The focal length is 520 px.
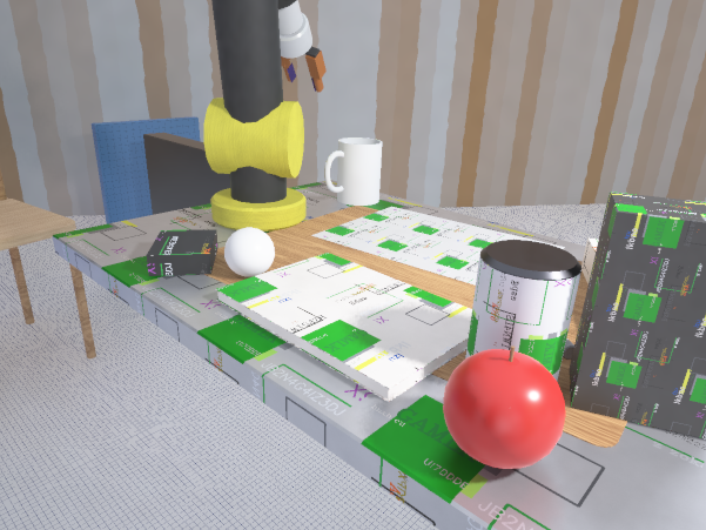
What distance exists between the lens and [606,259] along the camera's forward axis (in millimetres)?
347

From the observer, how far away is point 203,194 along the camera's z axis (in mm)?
2004

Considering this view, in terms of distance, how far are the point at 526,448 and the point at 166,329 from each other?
0.374 m

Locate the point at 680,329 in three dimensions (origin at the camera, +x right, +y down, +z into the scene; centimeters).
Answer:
(22.1, 4.4, 34.6)

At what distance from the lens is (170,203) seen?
7.239ft

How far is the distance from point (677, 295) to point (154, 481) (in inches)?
48.03

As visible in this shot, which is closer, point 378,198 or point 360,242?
point 360,242

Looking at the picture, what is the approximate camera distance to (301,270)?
23.23 inches

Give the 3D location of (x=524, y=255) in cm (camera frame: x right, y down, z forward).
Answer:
(12.9, -0.7, 38.6)

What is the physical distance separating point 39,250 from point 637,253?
9.116 feet

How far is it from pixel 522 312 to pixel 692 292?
4.24 inches

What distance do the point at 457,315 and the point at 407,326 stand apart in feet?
0.187

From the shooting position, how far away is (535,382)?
1.020 feet

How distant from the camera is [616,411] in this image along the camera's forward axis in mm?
382

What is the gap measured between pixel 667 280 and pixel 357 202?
605mm

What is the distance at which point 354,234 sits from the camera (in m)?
0.753

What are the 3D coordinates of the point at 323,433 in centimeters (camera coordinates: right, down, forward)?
(-2.2, 12.4, 38.3)

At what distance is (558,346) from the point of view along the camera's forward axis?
384mm

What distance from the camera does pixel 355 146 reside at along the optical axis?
861mm
